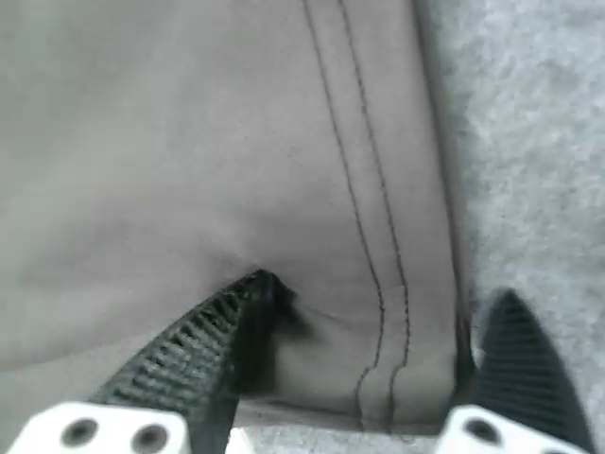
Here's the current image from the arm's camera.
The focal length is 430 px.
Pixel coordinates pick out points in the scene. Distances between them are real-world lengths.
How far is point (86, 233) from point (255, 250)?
5.1 cm

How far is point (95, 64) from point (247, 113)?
4.1 cm

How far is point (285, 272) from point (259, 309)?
1.2 cm

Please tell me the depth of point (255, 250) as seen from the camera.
11.8 cm, roughly.

